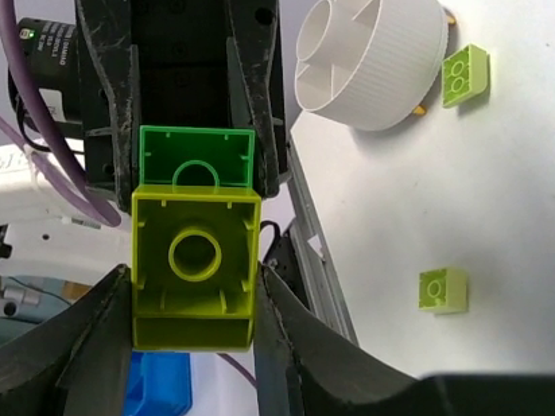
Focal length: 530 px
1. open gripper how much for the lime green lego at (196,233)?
That'd be about 3.2 cm.
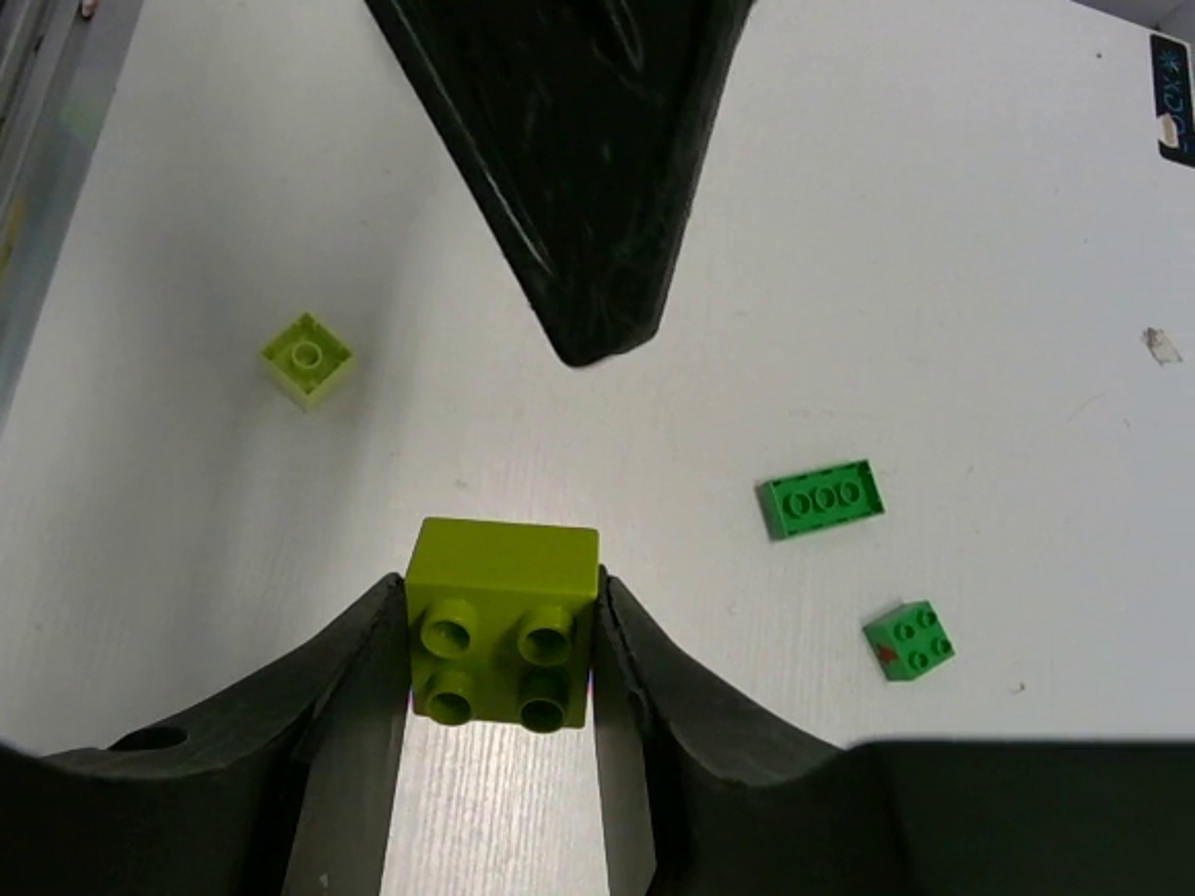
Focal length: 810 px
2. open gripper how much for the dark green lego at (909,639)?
That'd be about 3.6 cm.
